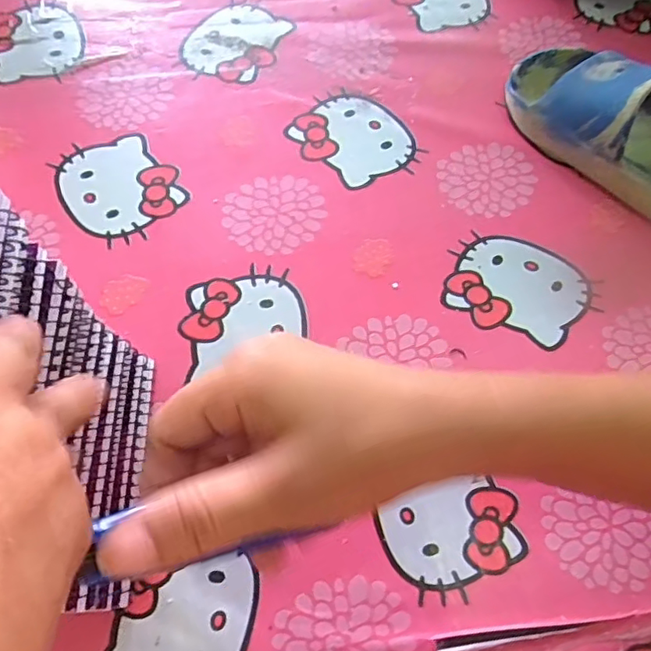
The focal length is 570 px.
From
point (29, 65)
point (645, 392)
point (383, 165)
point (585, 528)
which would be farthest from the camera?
point (29, 65)

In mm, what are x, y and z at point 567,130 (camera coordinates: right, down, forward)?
(163, -131, 373)

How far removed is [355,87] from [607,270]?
0.739 feet

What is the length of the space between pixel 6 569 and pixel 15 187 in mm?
365

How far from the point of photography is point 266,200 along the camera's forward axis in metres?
0.39

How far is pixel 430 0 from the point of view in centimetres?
46.5

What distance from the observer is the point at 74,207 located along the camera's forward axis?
0.39m

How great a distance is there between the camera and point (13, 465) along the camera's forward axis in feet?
0.35

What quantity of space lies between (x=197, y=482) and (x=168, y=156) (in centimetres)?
29.2

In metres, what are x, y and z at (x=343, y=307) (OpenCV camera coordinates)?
(0.012, -0.011, 0.350)

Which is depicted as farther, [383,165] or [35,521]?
[383,165]

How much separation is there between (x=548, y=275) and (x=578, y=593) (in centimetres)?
18.5

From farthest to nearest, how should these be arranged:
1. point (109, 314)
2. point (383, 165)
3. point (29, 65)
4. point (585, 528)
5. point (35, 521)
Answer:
1. point (29, 65)
2. point (383, 165)
3. point (109, 314)
4. point (585, 528)
5. point (35, 521)

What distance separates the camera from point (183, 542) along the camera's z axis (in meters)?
0.17

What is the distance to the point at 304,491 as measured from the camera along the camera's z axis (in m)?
0.17

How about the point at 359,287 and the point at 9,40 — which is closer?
the point at 359,287

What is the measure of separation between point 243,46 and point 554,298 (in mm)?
305

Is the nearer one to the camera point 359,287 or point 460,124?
point 359,287

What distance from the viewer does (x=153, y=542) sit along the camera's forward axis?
0.545 feet

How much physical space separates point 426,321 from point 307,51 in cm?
24.2

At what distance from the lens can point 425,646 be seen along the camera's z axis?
0.27 m

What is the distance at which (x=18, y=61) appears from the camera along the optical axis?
1.460ft

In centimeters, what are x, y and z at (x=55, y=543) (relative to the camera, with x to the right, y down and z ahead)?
(-5.0, 4.0, 10.7)
